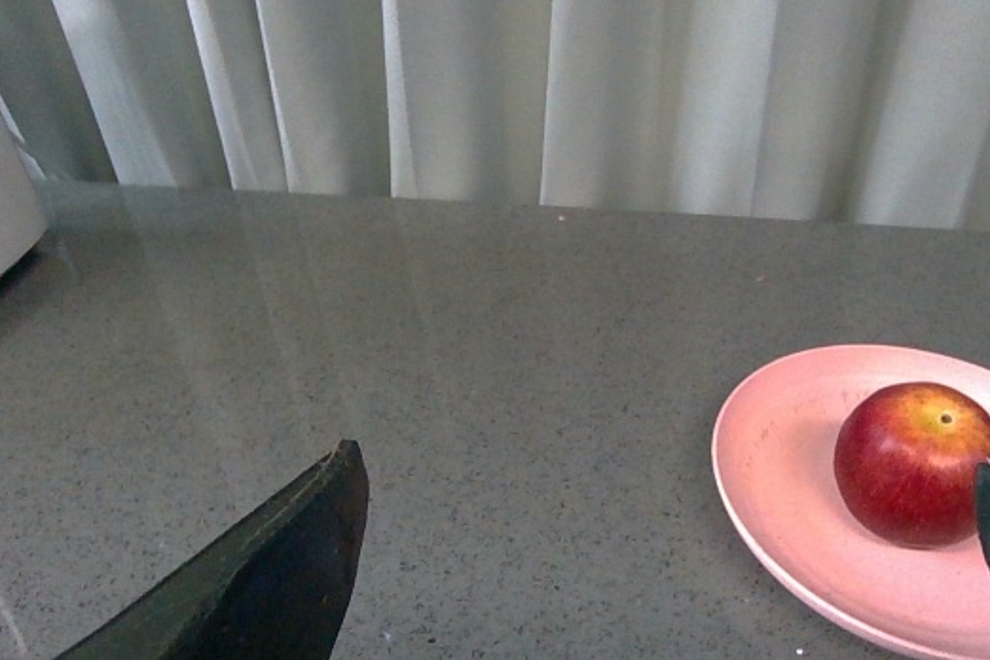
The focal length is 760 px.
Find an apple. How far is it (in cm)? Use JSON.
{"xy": [913, 440], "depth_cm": 35.3}
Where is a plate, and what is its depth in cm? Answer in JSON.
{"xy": [867, 592], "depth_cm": 36.2}
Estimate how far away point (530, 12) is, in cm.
67.2
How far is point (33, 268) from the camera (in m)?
0.654
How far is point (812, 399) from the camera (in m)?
0.480
